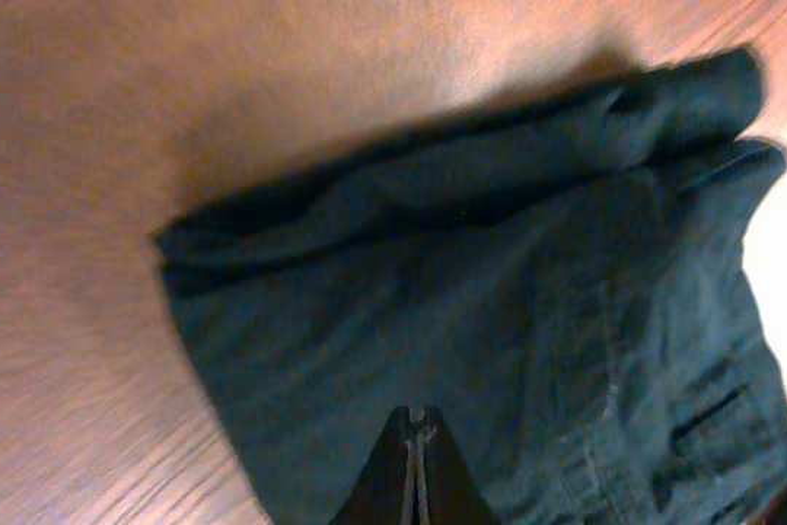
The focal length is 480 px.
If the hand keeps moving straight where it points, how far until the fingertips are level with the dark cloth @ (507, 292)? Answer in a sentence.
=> The fingertips would come level with the dark cloth @ (507, 292) after a forward move of 117 mm.
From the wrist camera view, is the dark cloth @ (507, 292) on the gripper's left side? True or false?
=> False
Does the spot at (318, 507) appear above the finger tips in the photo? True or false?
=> False.
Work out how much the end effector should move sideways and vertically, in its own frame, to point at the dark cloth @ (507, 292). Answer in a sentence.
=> The sideways and vertical offset from the gripper's axis to the dark cloth @ (507, 292) is 39 mm right and 35 mm down.
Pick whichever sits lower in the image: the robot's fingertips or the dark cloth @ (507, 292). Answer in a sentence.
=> In the image, the robot's fingertips appear lower than the dark cloth @ (507, 292).
